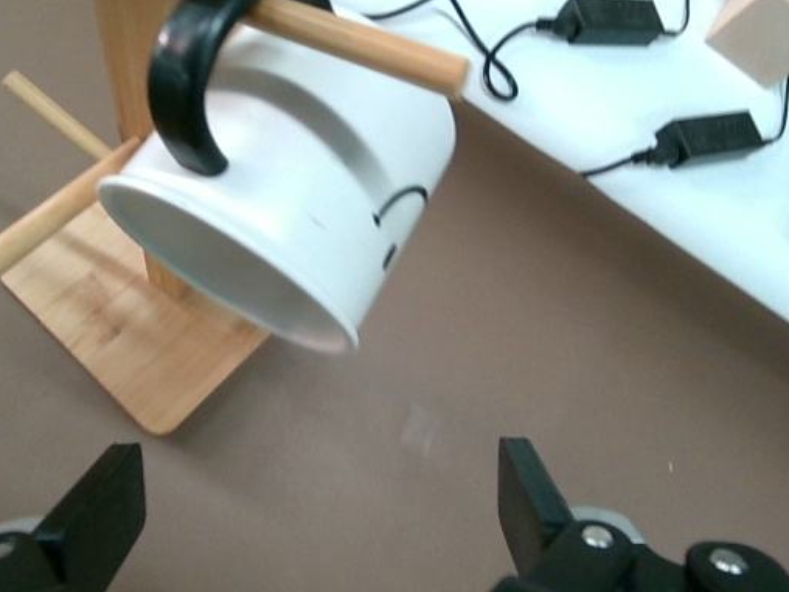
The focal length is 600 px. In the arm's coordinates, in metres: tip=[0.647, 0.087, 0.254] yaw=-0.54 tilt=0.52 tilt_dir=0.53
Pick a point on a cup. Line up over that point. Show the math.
Cup: pixel (294, 212)
Spot straight below the gripper: (247, 457)
Error right in the picture ≈ -0.014 m, ignoring height (the point only appears right of the landing spot because of the viewpoint)
Error up in the picture ≈ 0.060 m
Picture right, in the arm's axes = (cos(yaw), sin(yaw)) = (cos(-0.54), sin(-0.54)) = (0.858, -0.514)
Picture up, in the arm's axes = (-sin(yaw), cos(yaw)) = (0.514, 0.858)
Move = error right × picture right + error up × picture up = -0.014 × (0.858, -0.514) + 0.060 × (0.514, 0.858) = (0.019, 0.059) m
Goal = tip + move = (0.647, 0.087) + (0.019, 0.059) = (0.666, 0.146) m
Distance to move = √(0.019² + 0.059²) = 0.062 m
Already lined up (within 0.02 m)? 0.062 ≥ 0.02, so no
